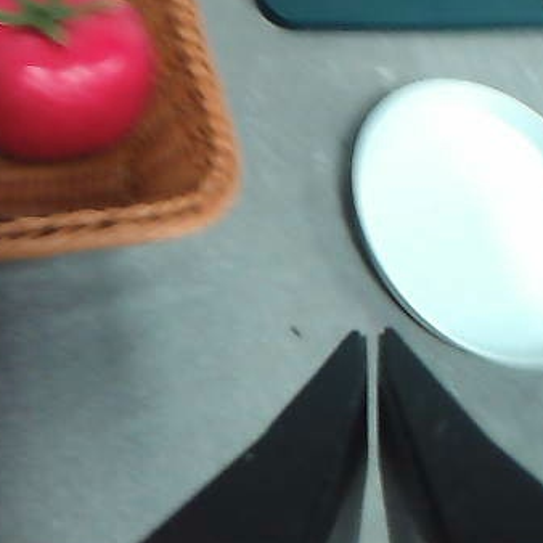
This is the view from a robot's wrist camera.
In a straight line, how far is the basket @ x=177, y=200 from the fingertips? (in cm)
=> Roughly 19.3 centimeters.
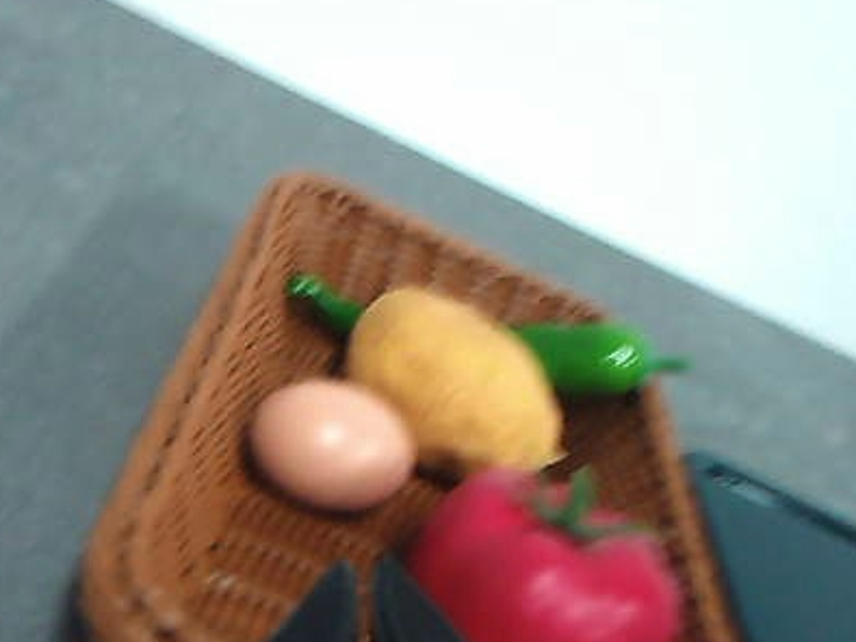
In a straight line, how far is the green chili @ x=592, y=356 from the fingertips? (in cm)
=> Roughly 31.5 centimeters.
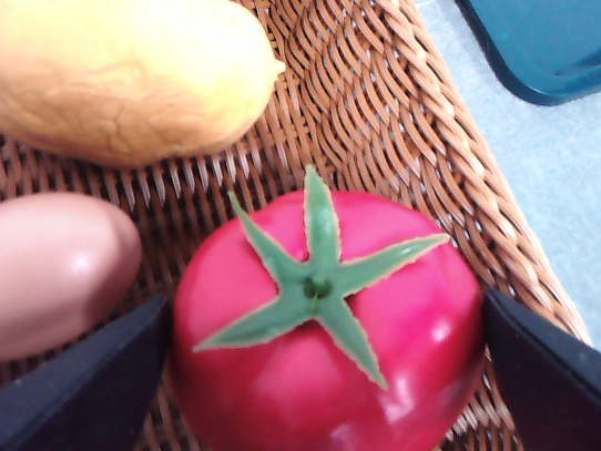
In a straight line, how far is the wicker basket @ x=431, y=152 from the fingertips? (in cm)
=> Roughly 6.3 centimeters.
